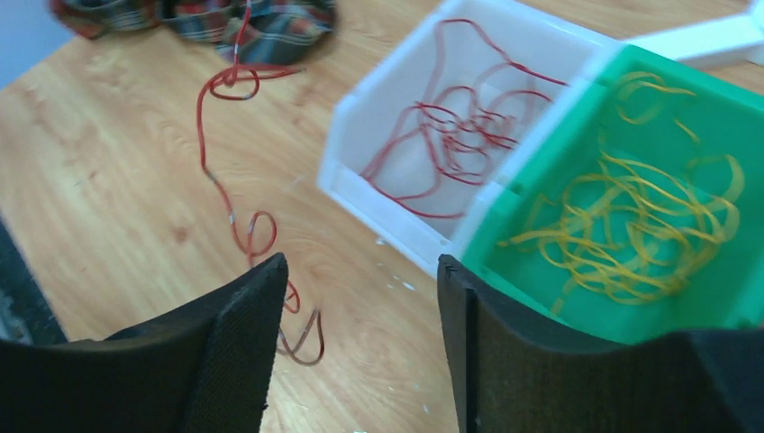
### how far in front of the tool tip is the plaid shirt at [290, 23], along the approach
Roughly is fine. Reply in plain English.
Estimated 30 cm.

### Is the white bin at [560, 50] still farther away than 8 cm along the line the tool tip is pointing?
Yep.

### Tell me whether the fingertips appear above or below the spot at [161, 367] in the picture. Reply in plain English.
In the picture, the fingertips are above the spot at [161, 367].

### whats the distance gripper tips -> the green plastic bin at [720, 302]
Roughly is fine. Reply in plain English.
roughly 17 cm

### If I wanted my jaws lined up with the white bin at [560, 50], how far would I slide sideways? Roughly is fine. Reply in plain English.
Close to 13 cm to the right.

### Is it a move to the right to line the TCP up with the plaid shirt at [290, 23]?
Nope.

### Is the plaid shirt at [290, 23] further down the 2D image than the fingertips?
Nope.

